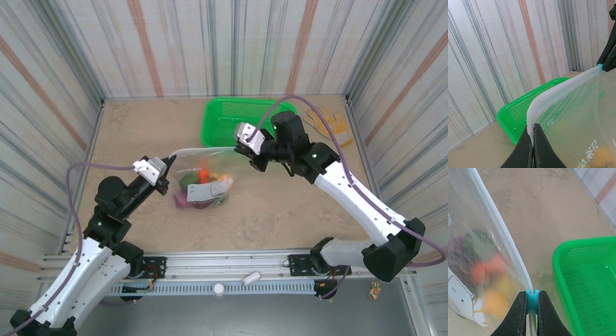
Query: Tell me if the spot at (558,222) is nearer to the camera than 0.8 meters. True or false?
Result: True.
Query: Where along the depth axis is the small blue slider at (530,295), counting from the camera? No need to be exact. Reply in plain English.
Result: 0.09 meters.
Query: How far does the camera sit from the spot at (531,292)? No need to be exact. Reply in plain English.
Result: It's 0.09 meters away.
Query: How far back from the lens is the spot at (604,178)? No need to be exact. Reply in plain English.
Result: Around 0.62 meters.
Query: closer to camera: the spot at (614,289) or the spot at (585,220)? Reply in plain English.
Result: That would be the spot at (614,289).
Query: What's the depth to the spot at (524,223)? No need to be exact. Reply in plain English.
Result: Looks like 0.49 meters.
